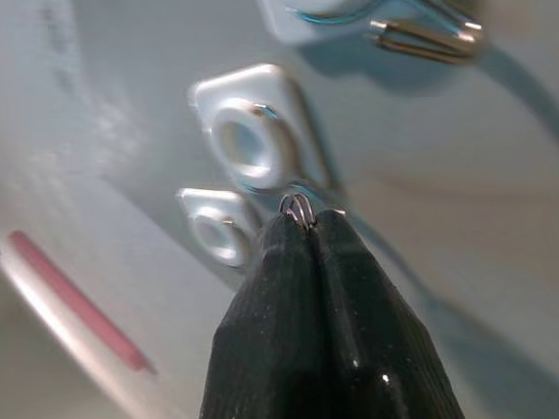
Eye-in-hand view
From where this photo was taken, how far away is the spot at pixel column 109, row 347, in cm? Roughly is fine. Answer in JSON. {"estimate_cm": 50}
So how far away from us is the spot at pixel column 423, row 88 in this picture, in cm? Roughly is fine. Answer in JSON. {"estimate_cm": 8}
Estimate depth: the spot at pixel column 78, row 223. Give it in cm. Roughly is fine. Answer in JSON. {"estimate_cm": 33}
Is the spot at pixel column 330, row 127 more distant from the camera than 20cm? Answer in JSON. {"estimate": false}
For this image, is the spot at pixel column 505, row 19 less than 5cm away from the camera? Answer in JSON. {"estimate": false}
